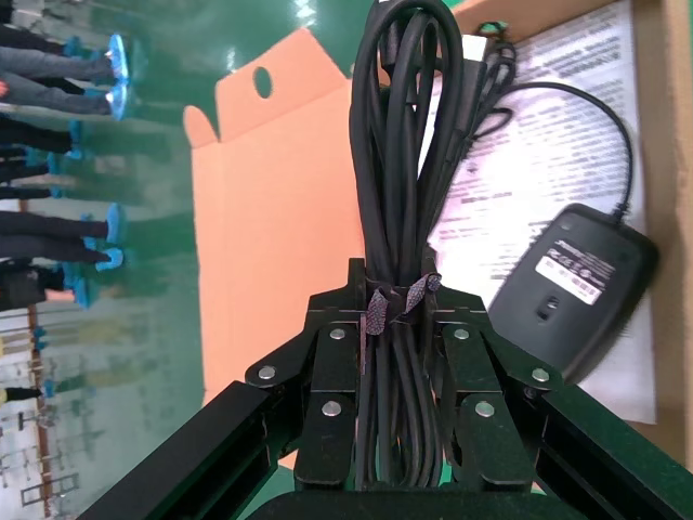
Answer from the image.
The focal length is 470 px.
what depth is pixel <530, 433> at 0.104 m
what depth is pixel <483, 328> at 0.128 m
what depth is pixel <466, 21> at 0.263 m
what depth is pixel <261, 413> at 0.099 m
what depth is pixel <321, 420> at 0.091 m
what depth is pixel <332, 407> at 0.094 m
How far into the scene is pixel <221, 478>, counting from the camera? 0.090 m
